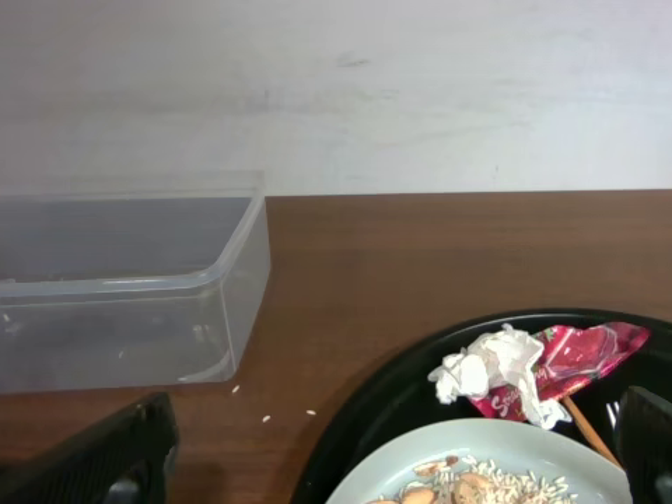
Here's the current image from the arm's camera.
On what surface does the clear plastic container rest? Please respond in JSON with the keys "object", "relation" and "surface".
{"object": "clear plastic container", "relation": "on", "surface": "brown table"}
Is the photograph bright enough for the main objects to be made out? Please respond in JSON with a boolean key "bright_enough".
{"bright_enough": true}
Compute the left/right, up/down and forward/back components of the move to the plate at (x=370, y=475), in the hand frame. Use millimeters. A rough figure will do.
left: 15, down: 141 and forward: 94
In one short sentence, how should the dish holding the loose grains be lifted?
It should be kept level and lifted slowly so that its contents do not spill.
